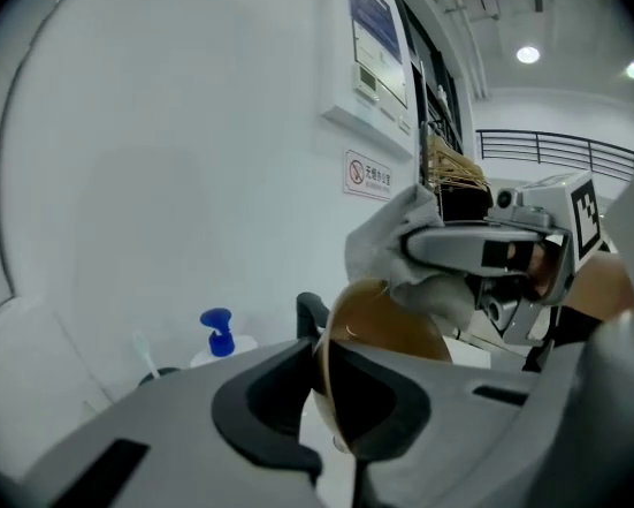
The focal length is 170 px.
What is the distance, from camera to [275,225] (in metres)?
0.331

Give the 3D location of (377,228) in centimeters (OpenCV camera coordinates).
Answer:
(5.0, -2.1, 13.6)

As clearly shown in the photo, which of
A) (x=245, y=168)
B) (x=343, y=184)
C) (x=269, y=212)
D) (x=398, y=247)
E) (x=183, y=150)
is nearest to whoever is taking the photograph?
(x=398, y=247)

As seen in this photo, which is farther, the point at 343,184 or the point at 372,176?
the point at 372,176

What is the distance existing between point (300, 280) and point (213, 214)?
8.87 inches

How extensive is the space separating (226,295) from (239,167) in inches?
8.99

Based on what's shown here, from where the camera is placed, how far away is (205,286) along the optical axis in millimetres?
265

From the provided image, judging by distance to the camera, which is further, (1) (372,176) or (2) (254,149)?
(1) (372,176)

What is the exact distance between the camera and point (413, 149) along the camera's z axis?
552mm

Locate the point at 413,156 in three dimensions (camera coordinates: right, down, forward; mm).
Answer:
(365, -371, 558)

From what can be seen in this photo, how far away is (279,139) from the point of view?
0.298 m

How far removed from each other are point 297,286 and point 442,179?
967mm

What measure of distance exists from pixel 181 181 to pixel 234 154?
0.319 ft

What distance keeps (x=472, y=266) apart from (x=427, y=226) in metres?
0.042

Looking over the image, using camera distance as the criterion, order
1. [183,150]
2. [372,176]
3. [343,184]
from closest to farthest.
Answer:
1. [183,150]
2. [343,184]
3. [372,176]

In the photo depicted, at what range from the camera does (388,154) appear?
528 mm

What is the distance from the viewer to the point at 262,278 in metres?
0.331

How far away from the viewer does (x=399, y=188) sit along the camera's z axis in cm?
61.1

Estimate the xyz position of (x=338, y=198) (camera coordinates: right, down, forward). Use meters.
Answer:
(0.055, -0.139, 0.423)

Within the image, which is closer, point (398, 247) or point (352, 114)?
point (398, 247)

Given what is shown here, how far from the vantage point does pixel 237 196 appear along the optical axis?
27.5cm

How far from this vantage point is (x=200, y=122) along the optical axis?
0.206 m

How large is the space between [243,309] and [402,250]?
302 millimetres
